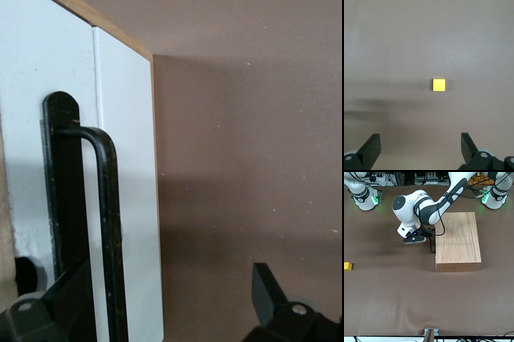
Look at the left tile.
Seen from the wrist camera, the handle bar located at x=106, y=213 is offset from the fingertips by 0.037 m left.
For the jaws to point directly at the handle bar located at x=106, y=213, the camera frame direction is up.
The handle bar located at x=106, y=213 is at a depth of 0.160 m.
